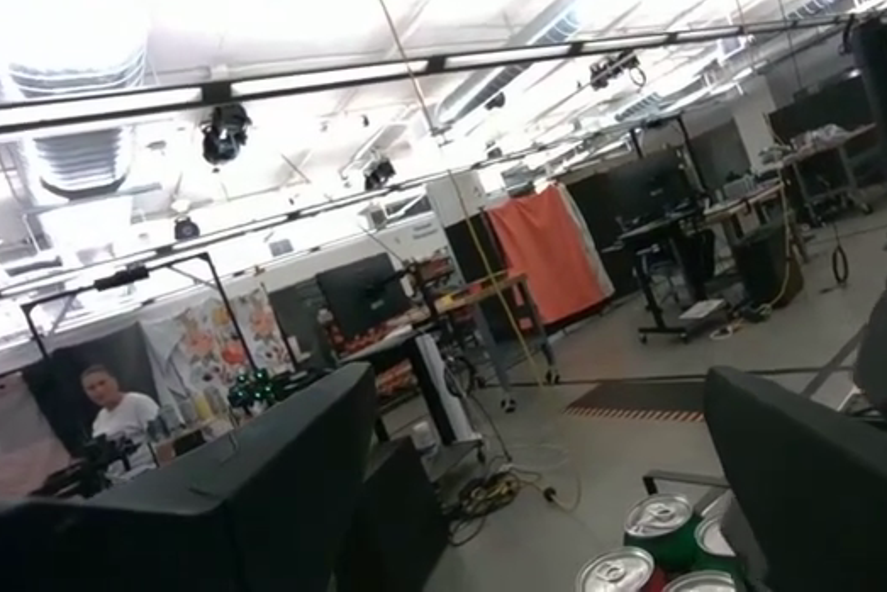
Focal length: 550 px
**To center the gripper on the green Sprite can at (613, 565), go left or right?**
right

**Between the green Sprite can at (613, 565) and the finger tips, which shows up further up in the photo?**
the finger tips

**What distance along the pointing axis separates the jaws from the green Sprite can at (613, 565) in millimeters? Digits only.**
190

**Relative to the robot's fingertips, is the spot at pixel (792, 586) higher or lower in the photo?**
lower

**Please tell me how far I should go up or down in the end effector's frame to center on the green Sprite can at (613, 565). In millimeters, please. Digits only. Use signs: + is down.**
247

